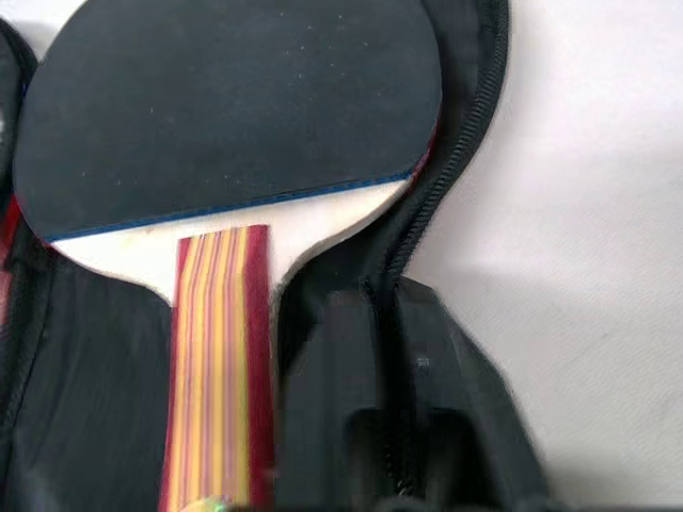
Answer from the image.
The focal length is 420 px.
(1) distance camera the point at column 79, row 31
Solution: 15.7 cm
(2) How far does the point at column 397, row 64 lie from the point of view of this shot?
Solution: 11.9 cm
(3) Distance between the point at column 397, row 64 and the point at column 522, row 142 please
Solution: 4.1 cm
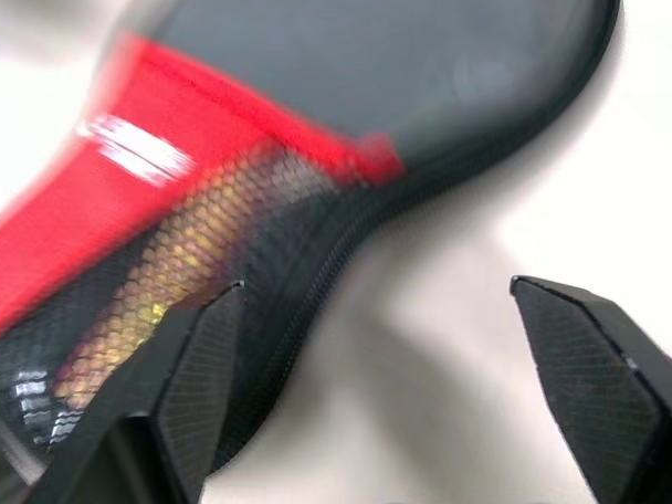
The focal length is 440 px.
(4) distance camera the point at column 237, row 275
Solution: 12.0 cm
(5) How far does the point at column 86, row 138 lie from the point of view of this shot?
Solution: 14.4 cm
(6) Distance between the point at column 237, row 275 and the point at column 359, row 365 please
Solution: 4.5 cm
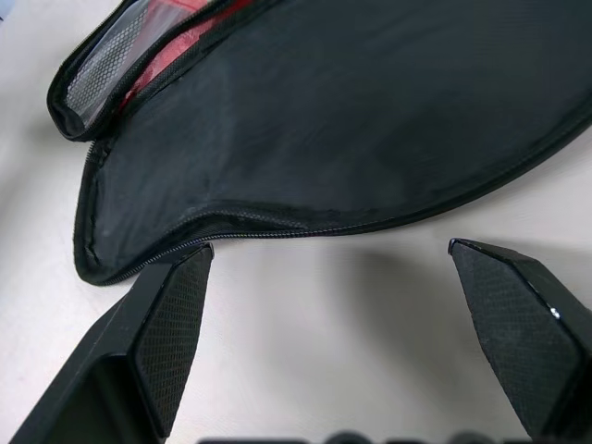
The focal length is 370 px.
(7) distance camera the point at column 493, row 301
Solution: 8.3 cm
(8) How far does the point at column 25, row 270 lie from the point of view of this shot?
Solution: 21.6 cm
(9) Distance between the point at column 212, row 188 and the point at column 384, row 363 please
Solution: 10.3 cm
